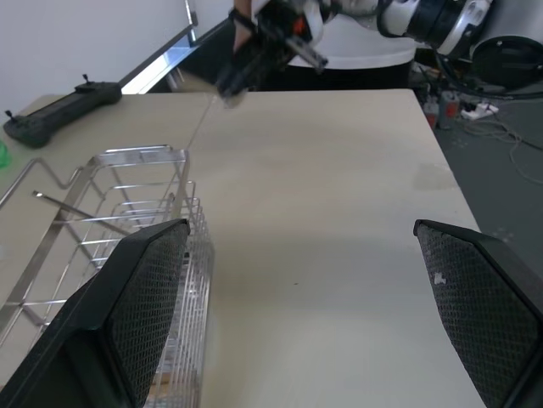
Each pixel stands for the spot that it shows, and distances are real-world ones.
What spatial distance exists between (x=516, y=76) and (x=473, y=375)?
11.97 inches

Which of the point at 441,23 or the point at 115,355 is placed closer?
the point at 115,355

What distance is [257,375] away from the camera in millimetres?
270

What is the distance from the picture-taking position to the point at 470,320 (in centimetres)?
7.5

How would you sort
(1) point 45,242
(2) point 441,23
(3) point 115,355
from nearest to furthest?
(3) point 115,355
(1) point 45,242
(2) point 441,23

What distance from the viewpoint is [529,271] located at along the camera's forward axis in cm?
6.6

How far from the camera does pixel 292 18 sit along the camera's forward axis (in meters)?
0.28

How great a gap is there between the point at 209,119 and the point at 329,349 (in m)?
0.45

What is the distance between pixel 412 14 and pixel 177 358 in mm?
355

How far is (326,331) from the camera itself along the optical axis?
0.29 meters

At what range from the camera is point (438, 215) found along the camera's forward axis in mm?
393

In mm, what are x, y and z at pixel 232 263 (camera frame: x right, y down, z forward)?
(-41, 59, 352)

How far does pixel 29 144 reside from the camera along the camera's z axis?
1.819ft

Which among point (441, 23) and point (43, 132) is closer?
point (441, 23)

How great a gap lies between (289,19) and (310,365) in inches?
11.46

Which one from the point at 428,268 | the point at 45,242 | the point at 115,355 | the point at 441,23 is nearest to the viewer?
the point at 115,355

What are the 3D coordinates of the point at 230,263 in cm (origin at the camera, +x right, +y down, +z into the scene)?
(-4.3, 5.9, 35.3)

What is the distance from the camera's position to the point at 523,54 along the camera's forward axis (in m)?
0.27

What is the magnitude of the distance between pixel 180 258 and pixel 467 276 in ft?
0.24

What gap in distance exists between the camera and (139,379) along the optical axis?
68 millimetres

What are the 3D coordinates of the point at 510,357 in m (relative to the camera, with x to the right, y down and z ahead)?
(0.045, 0.028, 0.063)

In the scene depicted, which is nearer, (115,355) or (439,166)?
(115,355)

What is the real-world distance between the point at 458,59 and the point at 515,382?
0.33 m
